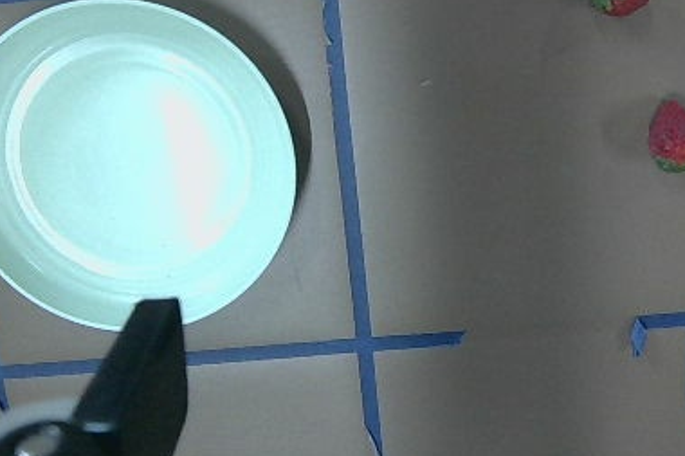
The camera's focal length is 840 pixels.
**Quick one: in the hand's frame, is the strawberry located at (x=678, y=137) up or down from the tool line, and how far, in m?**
0.037 metres down

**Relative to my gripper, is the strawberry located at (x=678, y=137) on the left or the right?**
Right

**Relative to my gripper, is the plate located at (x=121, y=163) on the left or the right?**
Left

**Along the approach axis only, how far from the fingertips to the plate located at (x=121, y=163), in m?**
0.326 metres

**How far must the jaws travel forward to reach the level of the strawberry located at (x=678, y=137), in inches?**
12.1 inches

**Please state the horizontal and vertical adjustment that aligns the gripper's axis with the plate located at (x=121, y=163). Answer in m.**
0.167 metres left, then 0.058 metres down

